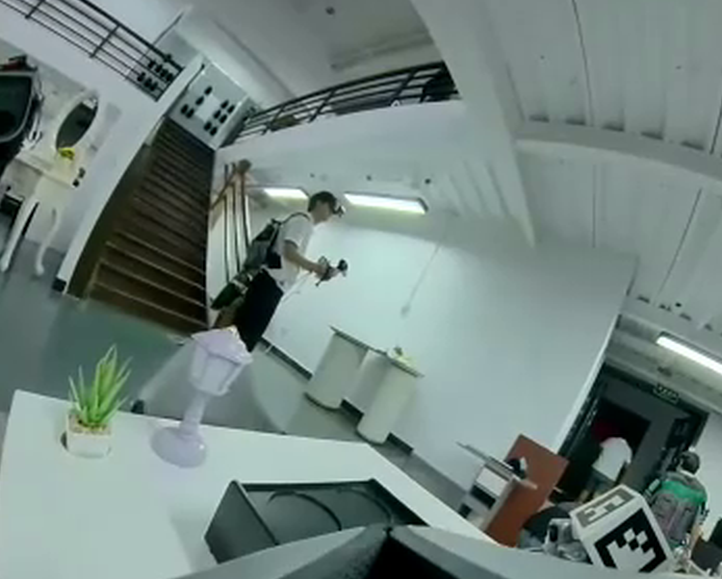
- For my depth test, please say which of the box at (302,517) and pixel (396,463) is the farther object. Format: JSON
- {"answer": "pixel (396,463)"}
- What is the distance between the camera and pixel (435,396)? I need it in m. Format: JSON
- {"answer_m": 2.77}
- What's the camera's distance to pixel (485,263)? I need it in m. Format: JSON
- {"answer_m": 3.13}
- Estimate the depth separation of pixel (375,313) relative to pixel (142,311). I need it in m. Format: JSON
- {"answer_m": 0.93}
